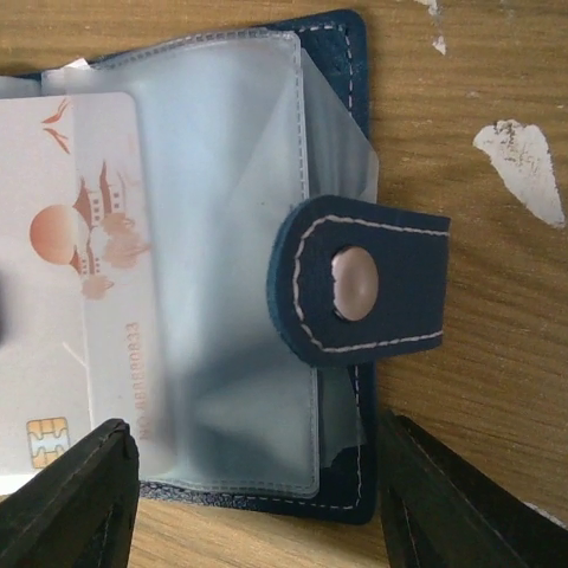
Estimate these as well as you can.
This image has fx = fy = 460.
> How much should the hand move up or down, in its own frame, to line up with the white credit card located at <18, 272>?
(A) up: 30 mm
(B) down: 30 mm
(A)
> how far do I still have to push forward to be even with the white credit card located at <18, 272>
19 mm
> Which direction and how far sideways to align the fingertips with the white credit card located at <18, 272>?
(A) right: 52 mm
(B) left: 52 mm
(B)
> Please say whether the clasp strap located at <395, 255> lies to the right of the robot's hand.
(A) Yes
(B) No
(A)
